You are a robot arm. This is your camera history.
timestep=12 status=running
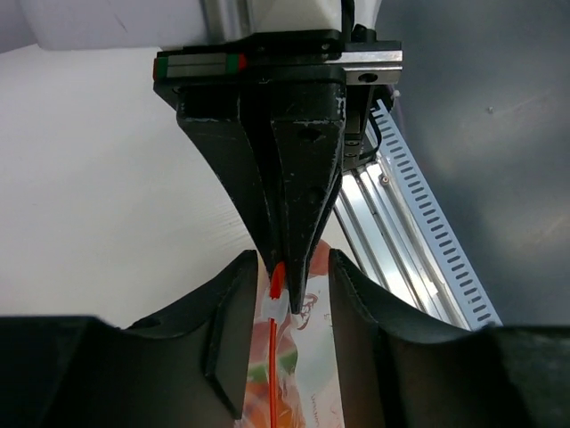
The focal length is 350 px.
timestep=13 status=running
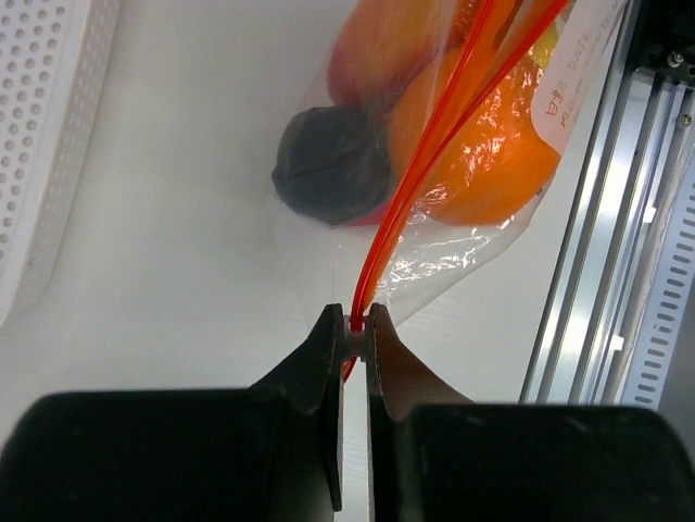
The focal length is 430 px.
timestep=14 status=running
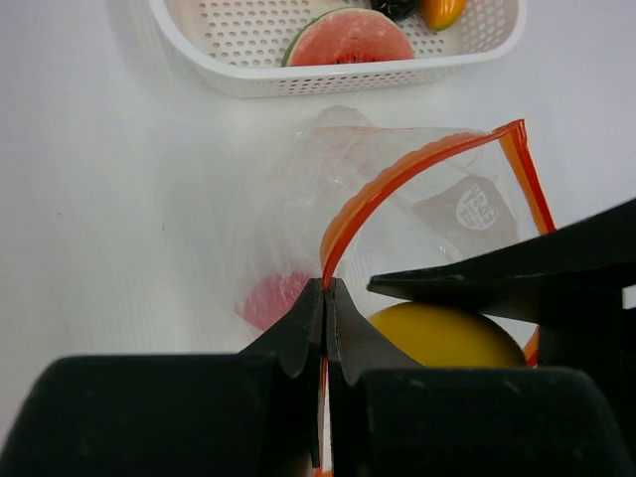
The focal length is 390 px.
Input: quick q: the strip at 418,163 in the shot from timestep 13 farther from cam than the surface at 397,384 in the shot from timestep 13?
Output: Yes.
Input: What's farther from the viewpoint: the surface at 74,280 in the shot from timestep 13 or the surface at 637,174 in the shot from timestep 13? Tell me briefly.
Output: I think the surface at 637,174 in the shot from timestep 13.
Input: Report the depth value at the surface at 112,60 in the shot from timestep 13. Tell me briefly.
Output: Estimated at 304mm.
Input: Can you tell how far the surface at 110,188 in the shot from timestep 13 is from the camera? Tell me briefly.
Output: Maybe 309mm.
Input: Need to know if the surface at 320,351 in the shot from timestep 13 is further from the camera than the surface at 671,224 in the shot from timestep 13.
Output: No.
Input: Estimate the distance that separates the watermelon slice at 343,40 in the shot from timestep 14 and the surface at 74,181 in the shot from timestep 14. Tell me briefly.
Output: Best guess: 284mm.
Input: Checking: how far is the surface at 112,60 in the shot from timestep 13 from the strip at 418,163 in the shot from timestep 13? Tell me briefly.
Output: Somewhere around 283mm.
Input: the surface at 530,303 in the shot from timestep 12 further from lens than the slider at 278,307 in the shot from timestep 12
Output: Yes.
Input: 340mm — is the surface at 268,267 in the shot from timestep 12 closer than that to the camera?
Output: Yes.
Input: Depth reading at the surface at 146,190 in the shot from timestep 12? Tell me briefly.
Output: The camera is 455mm from the surface at 146,190 in the shot from timestep 12.
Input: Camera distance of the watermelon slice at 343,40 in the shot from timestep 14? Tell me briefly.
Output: Depth: 381mm.
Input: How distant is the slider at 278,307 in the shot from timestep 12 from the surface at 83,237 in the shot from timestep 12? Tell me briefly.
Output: Roughly 372mm.
